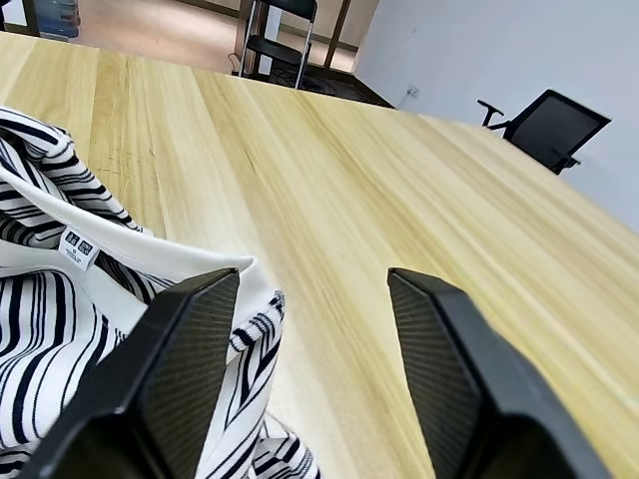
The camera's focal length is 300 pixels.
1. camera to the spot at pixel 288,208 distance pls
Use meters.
Around 0.333 meters
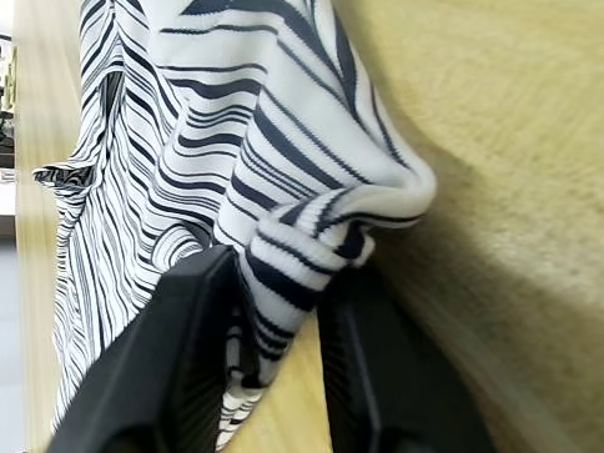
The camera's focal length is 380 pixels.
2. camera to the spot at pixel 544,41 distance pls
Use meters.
Around 0.066 meters
